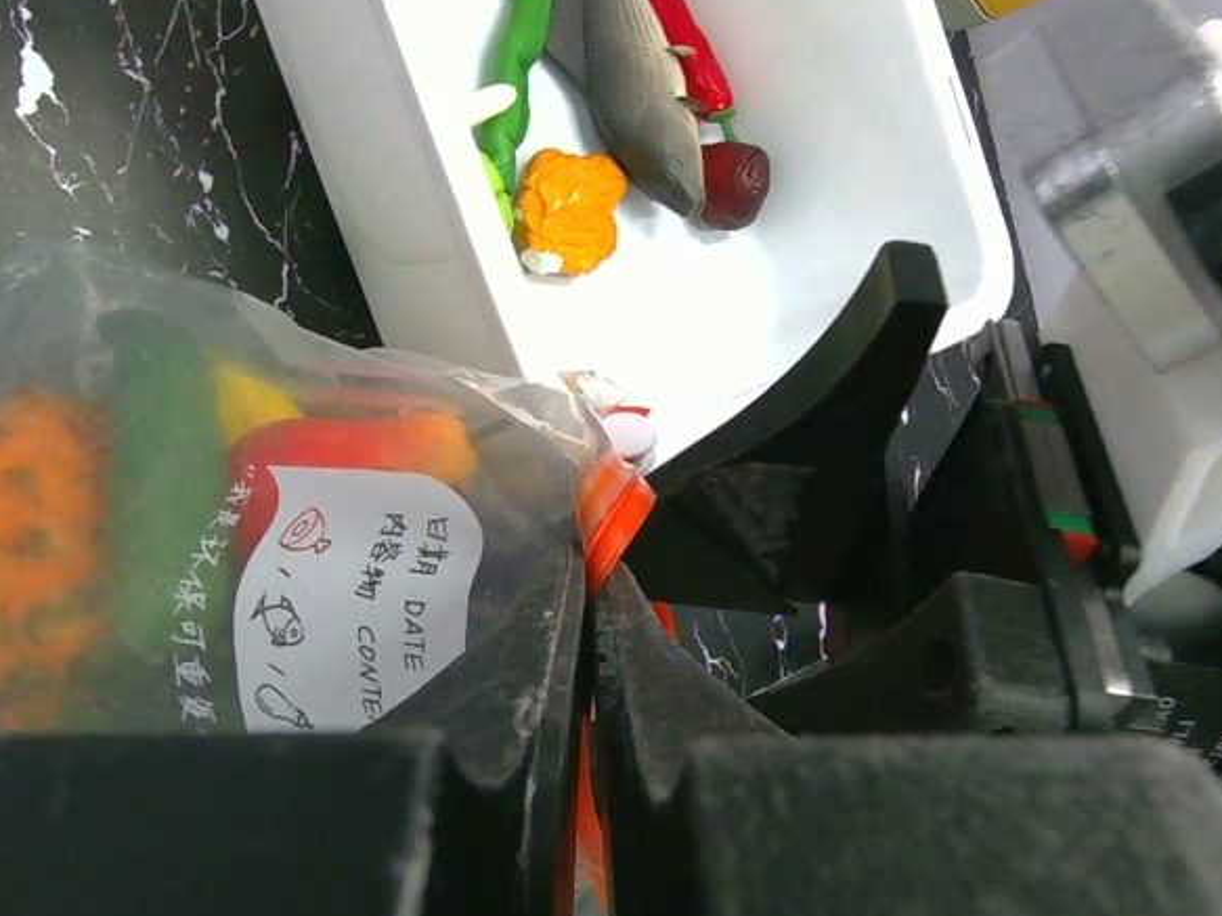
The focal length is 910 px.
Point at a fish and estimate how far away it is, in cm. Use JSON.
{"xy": [613, 51], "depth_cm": 48.3}
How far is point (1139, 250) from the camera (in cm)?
10.8
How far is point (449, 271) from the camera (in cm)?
32.1
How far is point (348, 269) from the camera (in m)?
0.41
